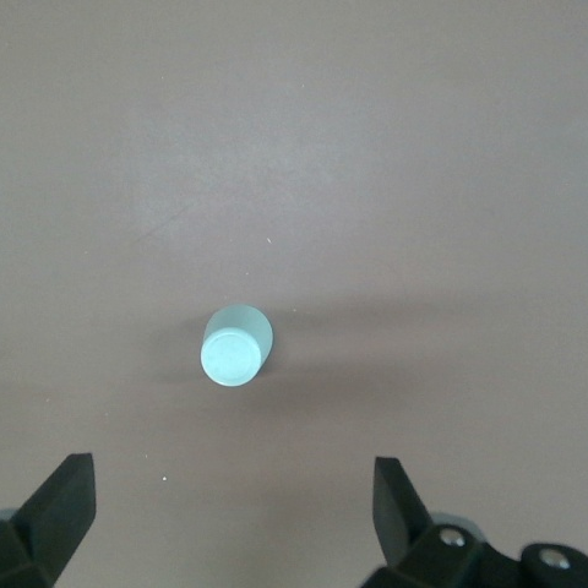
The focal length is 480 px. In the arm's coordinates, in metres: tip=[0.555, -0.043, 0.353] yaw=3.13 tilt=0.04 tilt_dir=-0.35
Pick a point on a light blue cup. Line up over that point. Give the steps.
Light blue cup: pixel (238, 333)
Going straight down, the gripper lands at: (268, 316)
Offset right in the image ~ -0.024 m
Offset up in the image ~ -0.002 m
Image right, in the arm's axes = (cos(yaw), sin(yaw)) = (cos(3.13), sin(3.13)) = (-1.000, 0.012)
Image up, in the arm's axes = (-sin(yaw), cos(yaw)) = (-0.012, -1.000)
Move = offset right * image right + offset up * image up = -0.024 * (-1.000, 0.012) + (-0.002) * (-0.012, -1.000) = (0.024, 0.002) m
Target = tip + move = (0.555, -0.043) + (0.024, 0.002) = (0.579, -0.041) m
Distance to move = sqrt(0.024**2 + 0.002**2) = 0.024 m
Lined up to begin with (within 0.02 m)? 0.024 >= 0.02, so no
